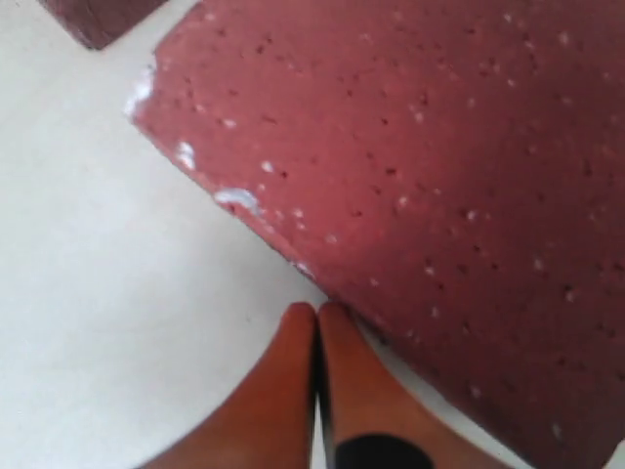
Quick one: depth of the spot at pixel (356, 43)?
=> 4 inches
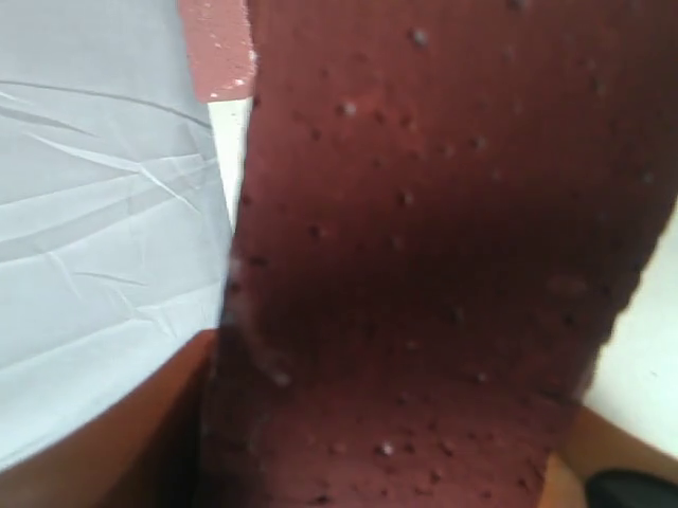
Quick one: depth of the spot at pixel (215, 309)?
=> 25 inches
